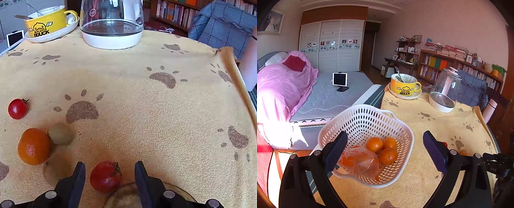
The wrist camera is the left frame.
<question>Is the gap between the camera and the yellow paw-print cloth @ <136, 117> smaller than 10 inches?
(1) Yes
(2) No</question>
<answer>(1)</answer>
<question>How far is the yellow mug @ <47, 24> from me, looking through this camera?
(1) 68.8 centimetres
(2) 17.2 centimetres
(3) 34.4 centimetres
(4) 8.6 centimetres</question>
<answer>(3)</answer>
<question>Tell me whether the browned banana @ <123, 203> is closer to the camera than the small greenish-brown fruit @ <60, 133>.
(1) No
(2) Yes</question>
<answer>(2)</answer>
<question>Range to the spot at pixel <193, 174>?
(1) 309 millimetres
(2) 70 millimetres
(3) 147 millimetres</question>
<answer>(3)</answer>
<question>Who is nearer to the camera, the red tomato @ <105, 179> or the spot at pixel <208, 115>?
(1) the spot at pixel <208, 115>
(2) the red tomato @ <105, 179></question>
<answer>(2)</answer>
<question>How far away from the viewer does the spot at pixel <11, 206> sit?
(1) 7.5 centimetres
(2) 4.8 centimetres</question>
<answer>(2)</answer>
